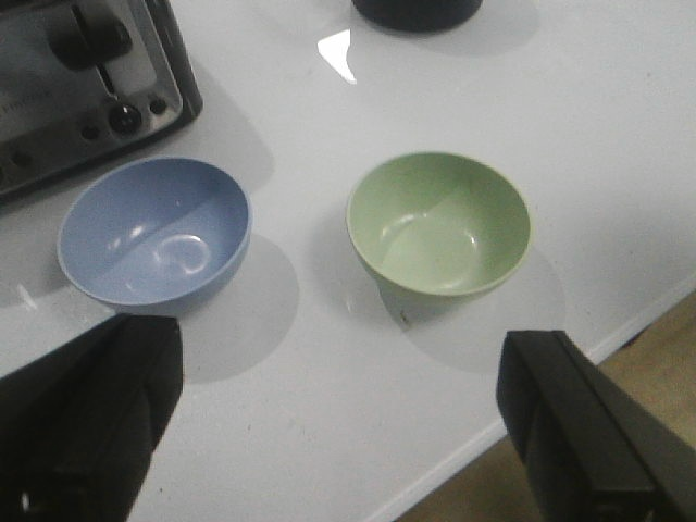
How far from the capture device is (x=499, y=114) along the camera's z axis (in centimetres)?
53.0

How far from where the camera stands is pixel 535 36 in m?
0.607

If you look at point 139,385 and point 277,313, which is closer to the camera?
point 139,385

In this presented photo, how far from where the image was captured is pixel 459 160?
0.417m

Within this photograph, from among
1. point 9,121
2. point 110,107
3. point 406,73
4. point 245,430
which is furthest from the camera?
point 406,73

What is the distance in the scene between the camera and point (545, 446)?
85 millimetres

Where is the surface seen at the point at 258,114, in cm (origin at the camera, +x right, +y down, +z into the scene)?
(-9.0, -12.2, 53.2)

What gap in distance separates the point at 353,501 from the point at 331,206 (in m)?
0.231

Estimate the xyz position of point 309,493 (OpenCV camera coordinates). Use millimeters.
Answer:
(-24, 158, 332)

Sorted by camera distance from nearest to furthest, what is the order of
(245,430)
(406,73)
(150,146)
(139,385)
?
(139,385)
(245,430)
(150,146)
(406,73)

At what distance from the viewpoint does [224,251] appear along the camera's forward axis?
1.390ft

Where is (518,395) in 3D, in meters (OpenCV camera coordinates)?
(0.031, 0.029, 0.097)

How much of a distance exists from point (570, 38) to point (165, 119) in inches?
17.58

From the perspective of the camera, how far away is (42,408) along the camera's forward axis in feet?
0.249

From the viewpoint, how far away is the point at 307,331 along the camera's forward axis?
0.393 meters

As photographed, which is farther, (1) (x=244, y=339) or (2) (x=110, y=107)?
(2) (x=110, y=107)

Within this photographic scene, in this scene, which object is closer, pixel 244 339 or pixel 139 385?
pixel 139 385

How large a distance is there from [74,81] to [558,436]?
44.4cm

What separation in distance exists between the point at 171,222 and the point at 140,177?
0.044 m

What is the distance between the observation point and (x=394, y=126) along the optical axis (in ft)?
1.708

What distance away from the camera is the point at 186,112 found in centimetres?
49.1

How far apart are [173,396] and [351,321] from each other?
0.982 feet

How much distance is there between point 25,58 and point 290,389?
30.4cm
